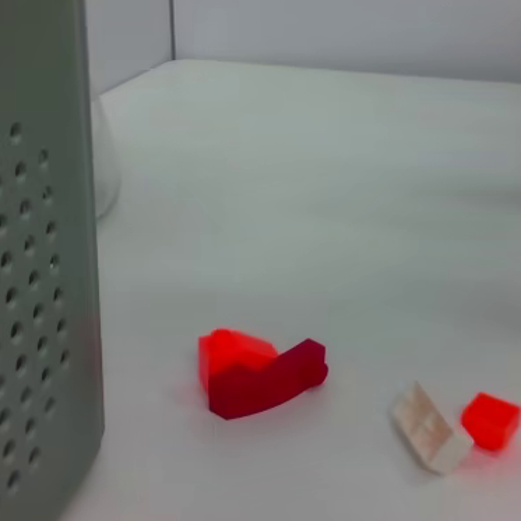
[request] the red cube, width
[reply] ~0.02 m.
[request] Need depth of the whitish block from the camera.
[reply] ~0.29 m.
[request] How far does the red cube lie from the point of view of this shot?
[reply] ~0.29 m.
